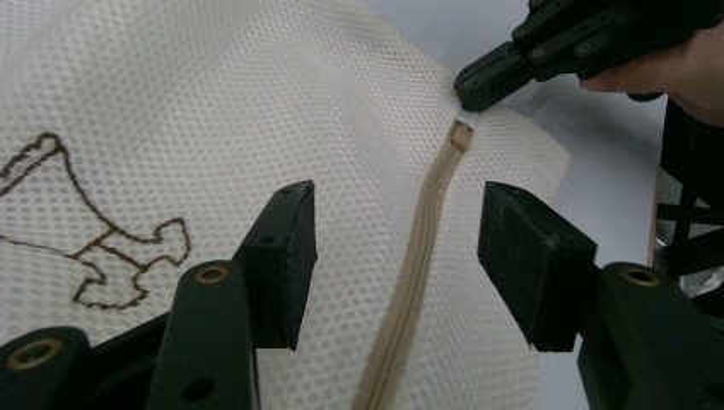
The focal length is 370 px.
farther target (the surface at (190, 308), the surface at (552, 217))	The surface at (552, 217)
the surface at (309, 60) depth value	21 centimeters
closer: the surface at (417, 99) or the surface at (105, 84)	The surface at (105, 84)
distance camera to the surface at (557, 108)	27 centimeters
